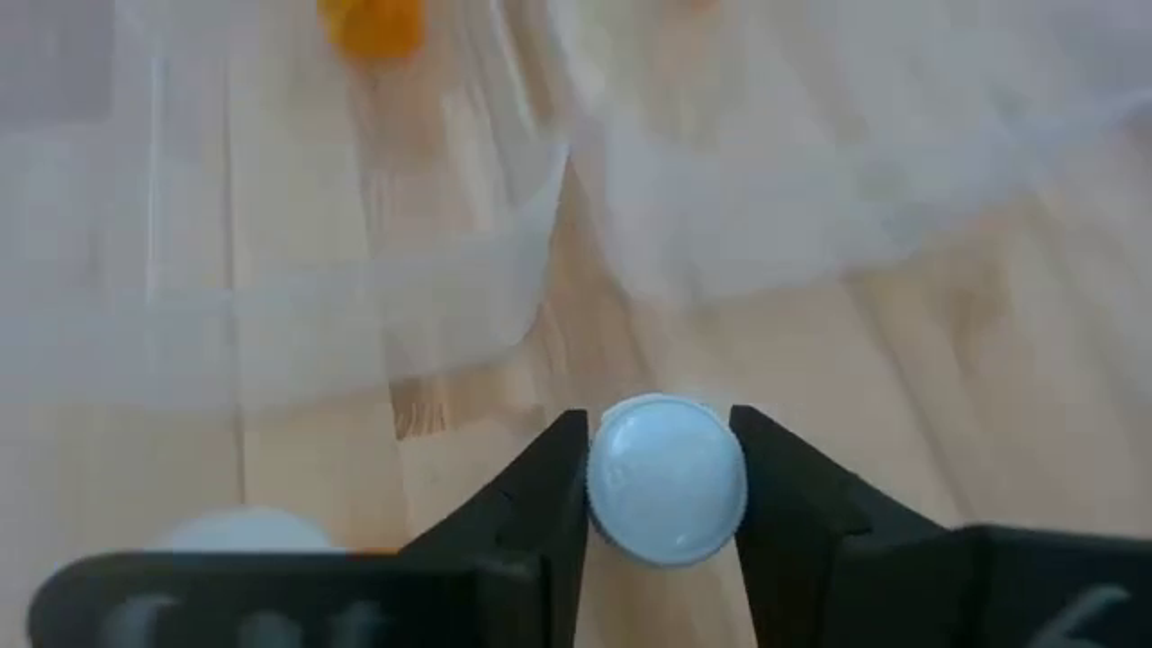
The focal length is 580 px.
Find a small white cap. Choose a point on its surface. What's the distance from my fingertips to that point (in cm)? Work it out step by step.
Where the fingertips would meet: at (635, 426), depth: about 10.9 cm
Small white cap: at (666, 459), depth: about 8.9 cm
Ahead = object depth - fingertip depth = 8.9 - 10.9 = -2.0 cm
Right of the fingertips: about 0.3 cm
Down from the fingertips: about 0.2 cm
Straight-line distance = sqrt(ahead^2 + right^2 + down^2) = sqrt((-2.0)^2 + 0.3^2 + 0.2^2) = 2.0 cm
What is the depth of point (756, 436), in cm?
8.8
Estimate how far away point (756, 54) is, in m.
0.240
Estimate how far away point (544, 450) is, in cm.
8.5
